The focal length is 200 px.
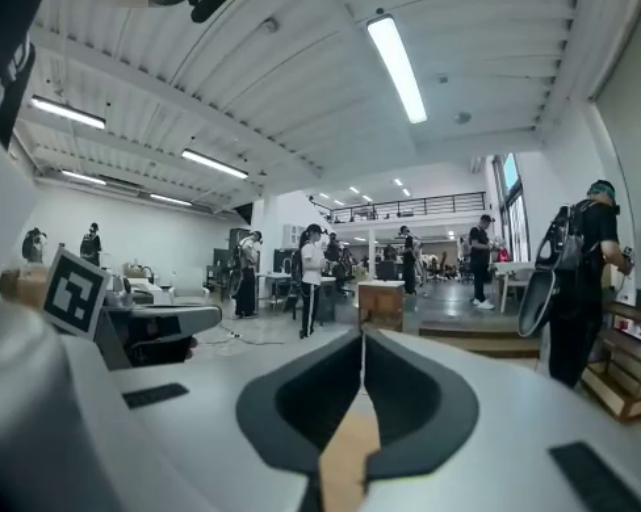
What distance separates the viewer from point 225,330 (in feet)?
9.476

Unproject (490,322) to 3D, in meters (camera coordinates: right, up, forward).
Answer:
(2.085, -0.918, 1.909)

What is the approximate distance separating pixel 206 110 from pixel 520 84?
11.496 ft

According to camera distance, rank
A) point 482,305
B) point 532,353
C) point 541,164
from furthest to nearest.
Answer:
point 482,305, point 541,164, point 532,353

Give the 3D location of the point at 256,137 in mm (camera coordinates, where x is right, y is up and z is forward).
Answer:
(-952, 1624, 2506)

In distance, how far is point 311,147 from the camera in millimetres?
2770

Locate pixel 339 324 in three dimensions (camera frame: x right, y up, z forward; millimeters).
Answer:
(290, -1146, 3243)

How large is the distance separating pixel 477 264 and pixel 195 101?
4408 mm

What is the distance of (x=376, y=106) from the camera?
1816mm

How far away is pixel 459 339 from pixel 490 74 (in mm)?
2901

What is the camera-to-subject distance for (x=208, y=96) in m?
1.756

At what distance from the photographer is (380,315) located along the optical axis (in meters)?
2.870

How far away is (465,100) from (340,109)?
1443 mm

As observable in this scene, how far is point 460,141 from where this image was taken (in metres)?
2.056

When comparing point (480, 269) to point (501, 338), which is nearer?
point (501, 338)

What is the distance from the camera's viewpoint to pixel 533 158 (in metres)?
1.659

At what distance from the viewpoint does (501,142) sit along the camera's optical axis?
1.706 meters

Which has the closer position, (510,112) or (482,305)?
(510,112)

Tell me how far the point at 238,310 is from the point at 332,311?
166.4 centimetres

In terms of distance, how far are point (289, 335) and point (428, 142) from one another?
3459 mm

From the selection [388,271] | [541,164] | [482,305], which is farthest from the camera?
[388,271]

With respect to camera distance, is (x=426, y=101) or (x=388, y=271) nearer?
(x=426, y=101)

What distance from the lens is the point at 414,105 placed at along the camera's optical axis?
1.349m
